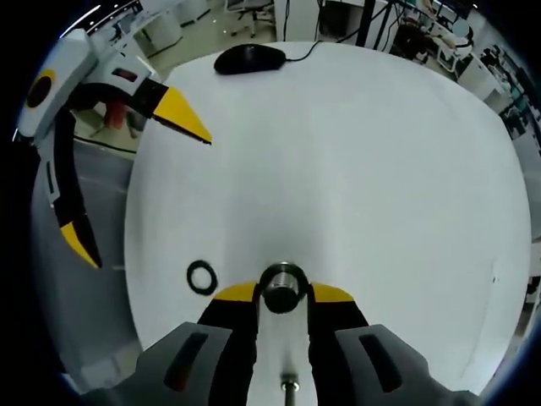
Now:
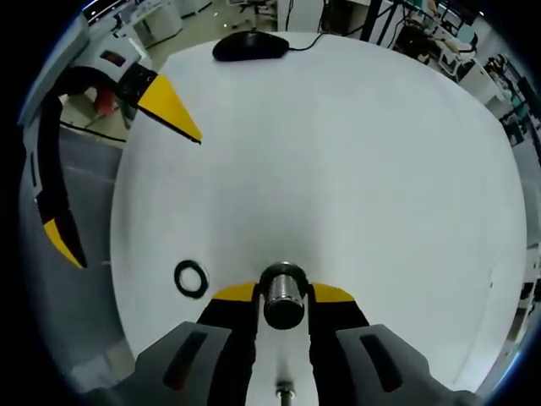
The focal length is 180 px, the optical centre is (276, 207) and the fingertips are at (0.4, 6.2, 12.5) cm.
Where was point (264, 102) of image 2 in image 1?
[264, 113]
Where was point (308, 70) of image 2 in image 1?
[305, 79]
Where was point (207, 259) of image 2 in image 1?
[217, 259]
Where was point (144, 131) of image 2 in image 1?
[154, 140]
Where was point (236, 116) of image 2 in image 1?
[239, 126]
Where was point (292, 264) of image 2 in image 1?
[292, 264]
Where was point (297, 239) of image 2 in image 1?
[298, 240]
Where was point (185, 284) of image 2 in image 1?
[197, 282]
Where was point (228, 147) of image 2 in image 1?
[233, 154]
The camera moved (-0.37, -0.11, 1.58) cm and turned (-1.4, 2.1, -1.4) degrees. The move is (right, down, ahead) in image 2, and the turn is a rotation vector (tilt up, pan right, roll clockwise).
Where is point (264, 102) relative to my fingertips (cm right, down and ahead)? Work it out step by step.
In image 1: (264, 113)
Lens distortion: too large to triangulate
Depth ≈ 17.0 cm
Right of the camera ≈ -1.3 cm
Down from the camera ≈ -11.2 cm
From the fingertips = (right, down, depth) - fingertips = (-1.3, -11.2, 17.0) - (0.4, 6.2, 12.5) = (-1.7, -17.4, 4.5) cm
Between the fingers? no
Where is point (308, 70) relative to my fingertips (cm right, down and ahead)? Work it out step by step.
In image 1: (305, 79)
Lens distortion: too large to triangulate
Depth ≈ 18.1 cm
Right of the camera ≈ 4.1 cm
Down from the camera ≈ -17.7 cm
From the fingertips = (right, down, depth) - fingertips = (4.1, -17.7, 18.1) - (0.4, 6.2, 12.5) = (3.7, -23.9, 5.6) cm
Between the fingers? no
